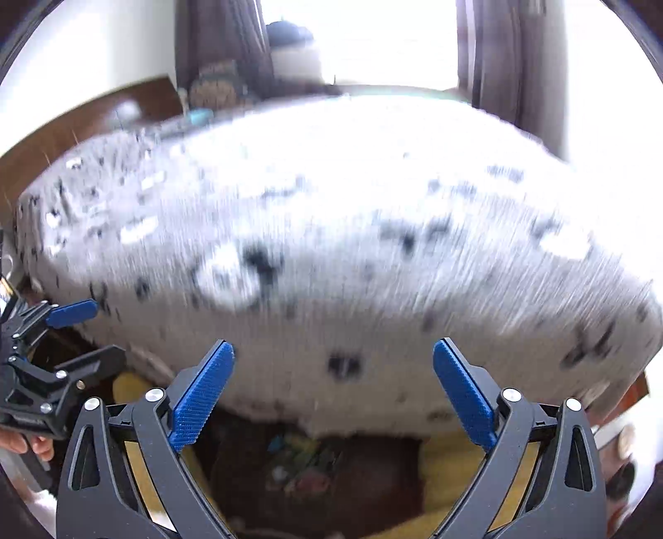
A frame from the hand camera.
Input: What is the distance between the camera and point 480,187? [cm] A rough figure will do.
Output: 31 cm
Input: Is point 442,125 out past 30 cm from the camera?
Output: Yep
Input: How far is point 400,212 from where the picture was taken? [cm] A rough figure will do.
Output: 27 cm
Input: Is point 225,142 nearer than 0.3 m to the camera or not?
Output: Nope
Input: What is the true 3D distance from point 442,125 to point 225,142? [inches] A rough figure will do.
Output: 26 in
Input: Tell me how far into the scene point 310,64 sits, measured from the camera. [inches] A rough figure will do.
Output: 53 in
